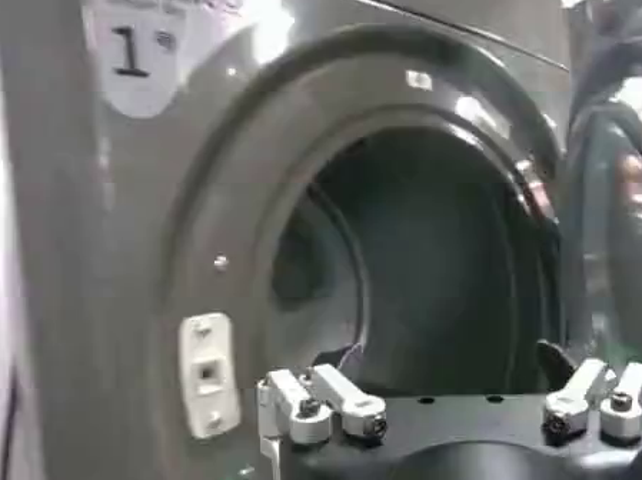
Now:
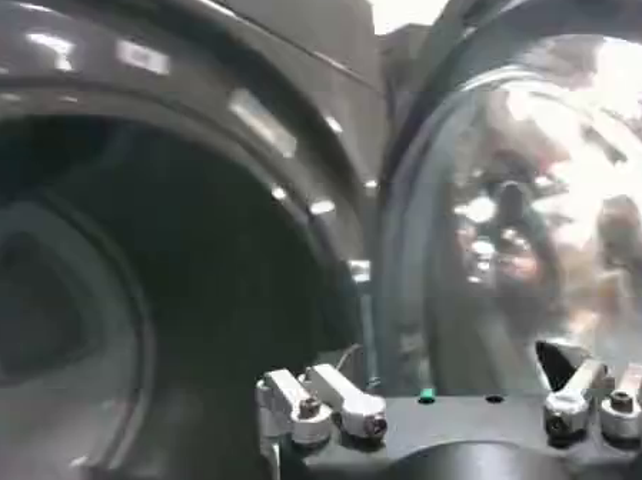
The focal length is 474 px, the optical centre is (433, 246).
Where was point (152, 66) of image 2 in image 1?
[423, 85]
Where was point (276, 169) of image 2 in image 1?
[498, 147]
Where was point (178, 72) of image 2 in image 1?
[436, 85]
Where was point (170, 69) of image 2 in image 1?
[432, 84]
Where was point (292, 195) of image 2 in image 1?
[508, 166]
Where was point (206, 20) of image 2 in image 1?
[457, 44]
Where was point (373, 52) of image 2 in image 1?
[562, 31]
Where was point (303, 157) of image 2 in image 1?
[516, 137]
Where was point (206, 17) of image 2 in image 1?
[457, 42]
